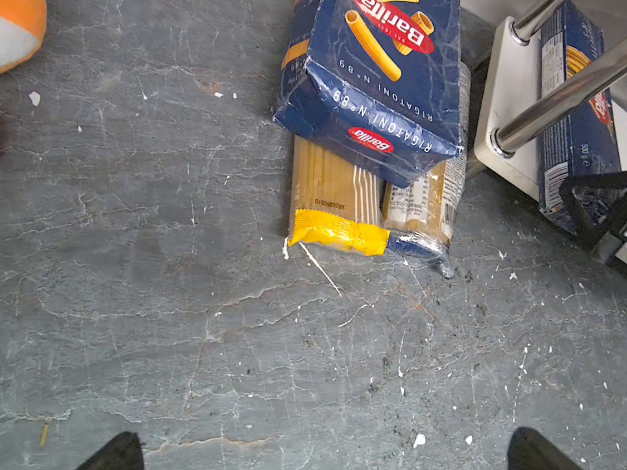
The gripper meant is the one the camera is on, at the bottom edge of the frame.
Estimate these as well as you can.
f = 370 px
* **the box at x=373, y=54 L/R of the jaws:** Right
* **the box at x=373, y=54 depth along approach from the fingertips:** 257 mm
